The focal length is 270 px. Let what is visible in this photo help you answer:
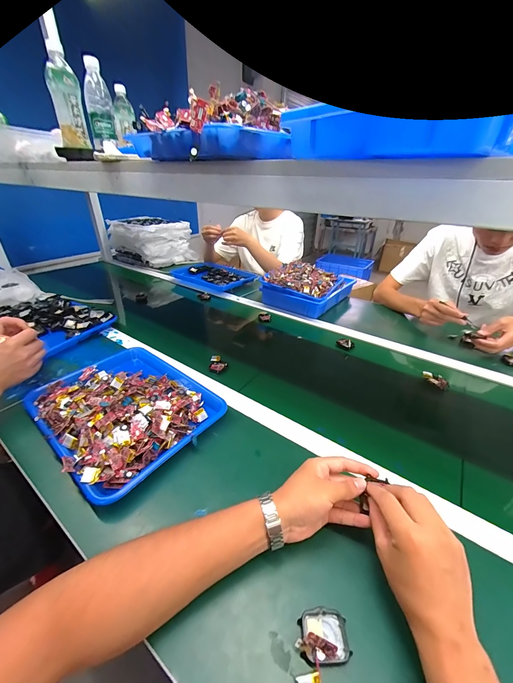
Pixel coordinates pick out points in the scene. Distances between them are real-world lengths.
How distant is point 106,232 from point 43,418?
111.9cm

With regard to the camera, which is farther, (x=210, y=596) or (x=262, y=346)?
(x=262, y=346)

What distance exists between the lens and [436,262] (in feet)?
3.027

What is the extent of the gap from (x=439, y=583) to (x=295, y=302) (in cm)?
73.8

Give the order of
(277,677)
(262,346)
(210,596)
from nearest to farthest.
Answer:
(277,677), (210,596), (262,346)

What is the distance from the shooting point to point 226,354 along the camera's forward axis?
2.260m

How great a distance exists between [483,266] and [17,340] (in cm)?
120.3

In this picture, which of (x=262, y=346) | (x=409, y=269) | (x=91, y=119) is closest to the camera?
(x=91, y=119)

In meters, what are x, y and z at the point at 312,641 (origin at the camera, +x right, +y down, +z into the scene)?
(0.053, 0.285, 0.257)

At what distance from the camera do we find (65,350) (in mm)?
676

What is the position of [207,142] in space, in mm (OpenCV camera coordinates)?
(-56, -231, 314)

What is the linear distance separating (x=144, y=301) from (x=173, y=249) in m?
0.400

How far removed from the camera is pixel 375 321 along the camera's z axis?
0.891 metres

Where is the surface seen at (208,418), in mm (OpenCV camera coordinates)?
(-87, 138, 487)

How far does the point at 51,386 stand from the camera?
20.91 inches

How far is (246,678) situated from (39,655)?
0.180 m

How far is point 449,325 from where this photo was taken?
90.7 cm

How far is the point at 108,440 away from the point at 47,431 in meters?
0.113

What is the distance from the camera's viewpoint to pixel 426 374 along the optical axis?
0.626 m

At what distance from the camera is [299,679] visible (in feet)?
0.805

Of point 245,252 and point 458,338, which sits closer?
point 458,338

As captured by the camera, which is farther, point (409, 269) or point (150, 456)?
point (409, 269)

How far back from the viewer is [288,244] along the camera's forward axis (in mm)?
1193
